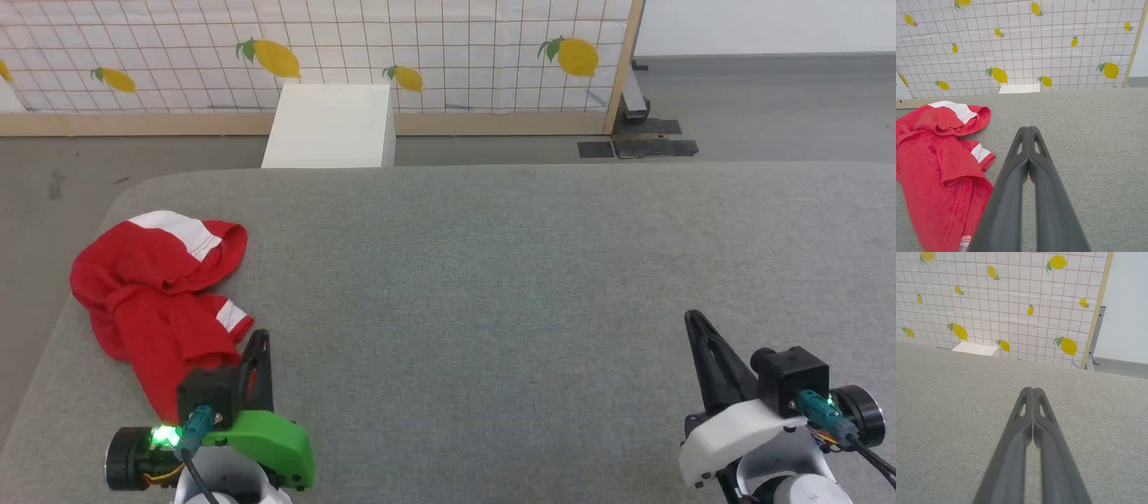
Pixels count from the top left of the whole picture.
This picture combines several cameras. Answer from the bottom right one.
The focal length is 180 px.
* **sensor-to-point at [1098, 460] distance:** 23.2 cm
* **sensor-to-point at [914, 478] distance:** 21.3 cm
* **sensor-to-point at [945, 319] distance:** 98.9 cm
